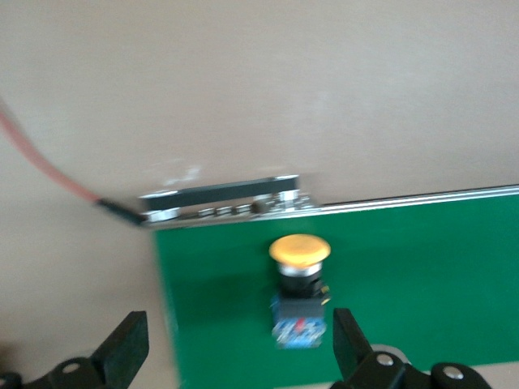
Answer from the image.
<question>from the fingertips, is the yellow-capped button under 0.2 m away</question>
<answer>Yep</answer>
